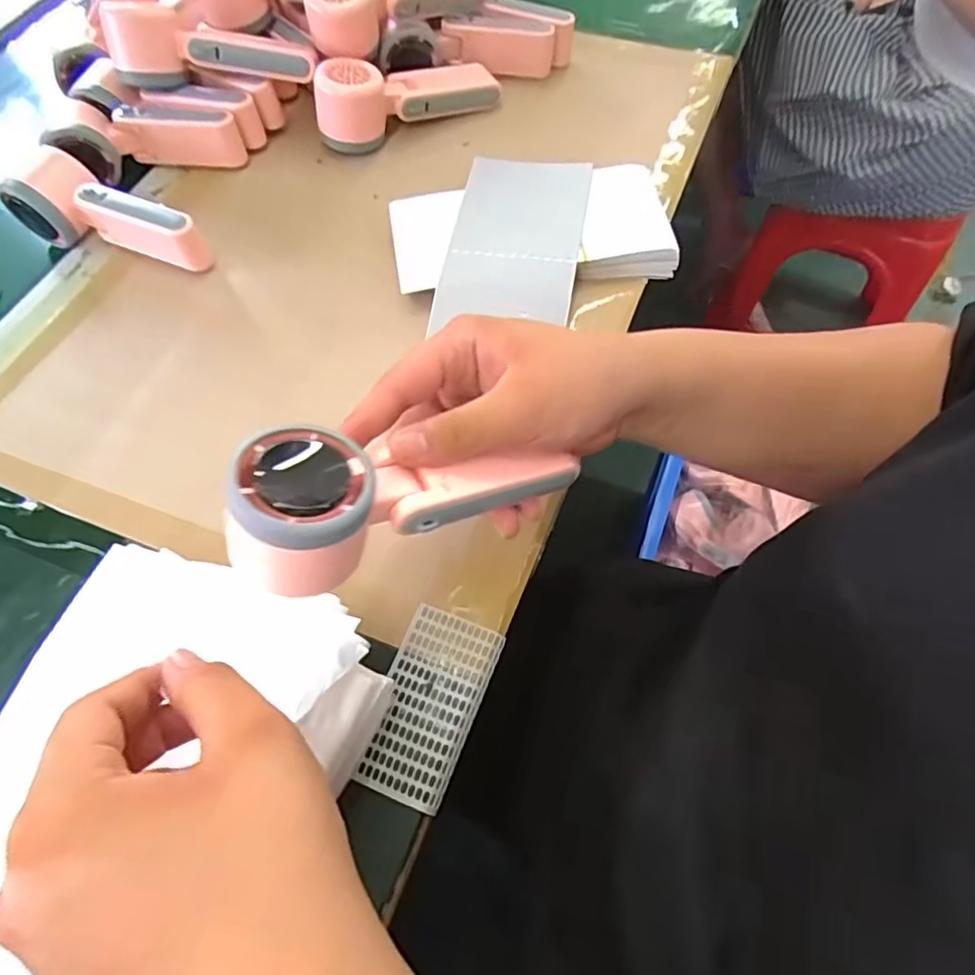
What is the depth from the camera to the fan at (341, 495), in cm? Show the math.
Edge pixels: (239, 448), (569, 486)
True span parallel to the image plane ≈ 15.3 cm
Span in the image = √((569 − 239)² + (486 − 448)²) = 332 px
Focal length ≈ 620 px
Distance from the camera = focal length × true span / span in the image = 620 × 15.3 / 332 = 28.6 cm
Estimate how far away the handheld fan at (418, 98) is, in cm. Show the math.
Edge pixels: (314, 101), (499, 101)
True span parallel to the image plane ≈ 16.4 cm
Span in the image = 499 − 314 = 185 px
Distance from the camera = focal length × true span / span in the image = 620 × 16.4 / 185 = 55.0 cm
